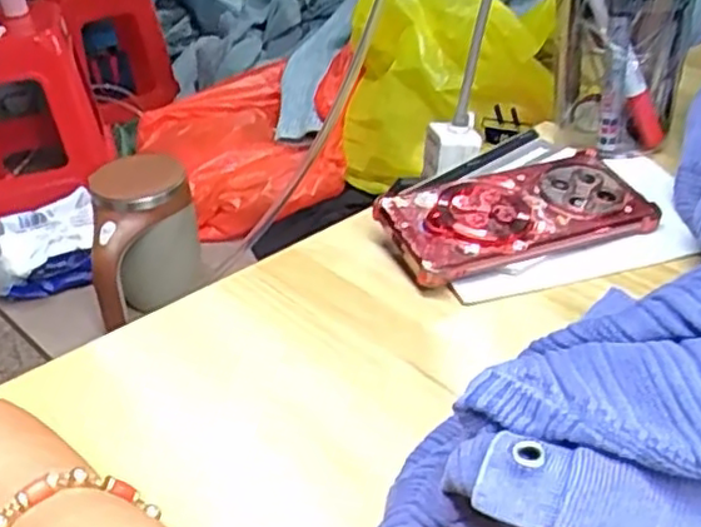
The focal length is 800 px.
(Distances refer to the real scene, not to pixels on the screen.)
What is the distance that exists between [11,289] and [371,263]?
44.7 centimetres

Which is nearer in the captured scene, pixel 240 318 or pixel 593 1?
pixel 240 318

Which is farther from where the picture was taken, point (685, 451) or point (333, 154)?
point (333, 154)

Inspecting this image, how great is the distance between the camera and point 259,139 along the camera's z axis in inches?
37.19

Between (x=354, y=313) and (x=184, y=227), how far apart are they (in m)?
0.305

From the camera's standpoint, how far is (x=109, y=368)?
45.7cm

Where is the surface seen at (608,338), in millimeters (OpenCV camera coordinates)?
(84, 25, 267)

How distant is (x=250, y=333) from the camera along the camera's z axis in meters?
0.467

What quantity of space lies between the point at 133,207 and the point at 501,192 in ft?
1.119

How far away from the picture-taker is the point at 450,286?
1.559 feet

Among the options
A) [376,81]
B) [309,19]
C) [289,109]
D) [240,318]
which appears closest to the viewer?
[240,318]

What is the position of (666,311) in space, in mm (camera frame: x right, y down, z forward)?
(101, 15, 264)

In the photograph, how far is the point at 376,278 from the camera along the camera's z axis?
0.493m

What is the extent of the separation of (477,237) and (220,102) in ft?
1.883

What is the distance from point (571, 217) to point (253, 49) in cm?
171.7

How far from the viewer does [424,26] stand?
77.1 centimetres

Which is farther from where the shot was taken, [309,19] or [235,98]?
[309,19]

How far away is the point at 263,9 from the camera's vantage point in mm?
2102

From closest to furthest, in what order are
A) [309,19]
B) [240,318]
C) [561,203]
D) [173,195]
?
[240,318] < [561,203] < [173,195] < [309,19]

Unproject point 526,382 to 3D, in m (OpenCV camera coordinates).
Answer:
(0.057, 0.039, 0.262)

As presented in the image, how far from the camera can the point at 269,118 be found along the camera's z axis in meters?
0.978

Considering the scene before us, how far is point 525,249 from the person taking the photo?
0.490 metres

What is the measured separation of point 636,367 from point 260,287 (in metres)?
0.278
